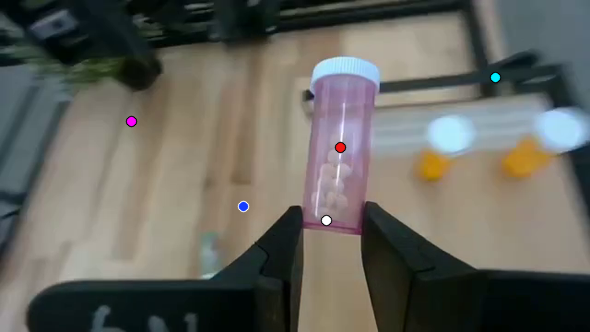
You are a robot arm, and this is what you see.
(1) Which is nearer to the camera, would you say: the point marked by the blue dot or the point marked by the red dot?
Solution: point marked by the red dot
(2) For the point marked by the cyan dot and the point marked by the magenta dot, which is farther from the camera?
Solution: point marked by the magenta dot
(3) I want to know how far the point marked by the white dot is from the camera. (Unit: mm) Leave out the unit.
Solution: 109
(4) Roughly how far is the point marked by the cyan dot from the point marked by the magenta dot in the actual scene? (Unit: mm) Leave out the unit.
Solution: 585
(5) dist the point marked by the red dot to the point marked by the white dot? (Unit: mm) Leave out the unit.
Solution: 27
